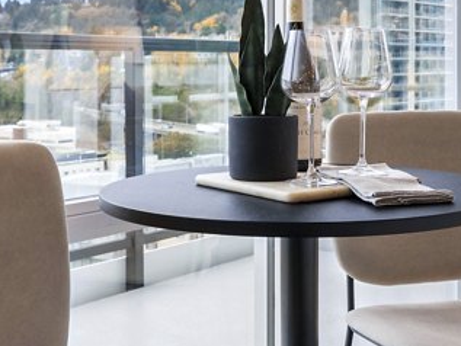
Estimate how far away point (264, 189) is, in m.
1.16
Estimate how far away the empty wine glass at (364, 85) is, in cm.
130.9
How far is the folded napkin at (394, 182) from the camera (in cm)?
111.0
